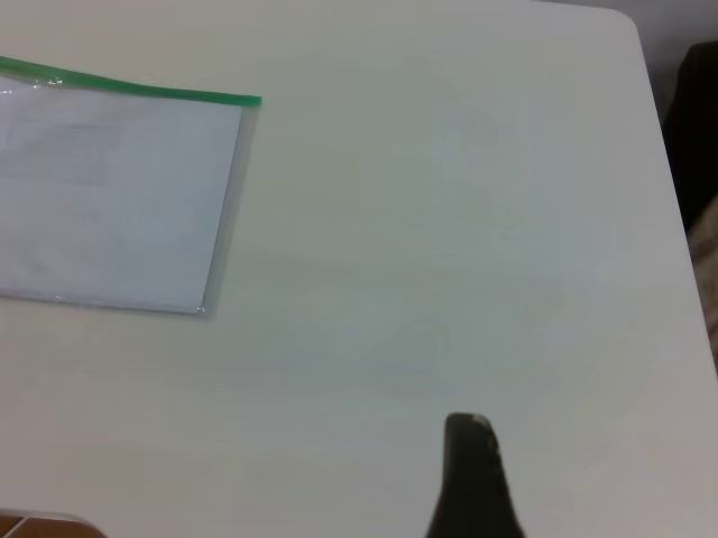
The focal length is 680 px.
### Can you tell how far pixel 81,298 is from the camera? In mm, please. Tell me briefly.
Close to 524 millimeters.

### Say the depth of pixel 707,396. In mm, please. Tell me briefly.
I'd estimate 517 millimeters.

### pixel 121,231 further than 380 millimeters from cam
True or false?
True.

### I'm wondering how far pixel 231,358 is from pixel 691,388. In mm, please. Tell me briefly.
Straight line: 347 millimeters.

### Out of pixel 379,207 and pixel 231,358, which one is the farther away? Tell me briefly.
Pixel 379,207 lies farther out.

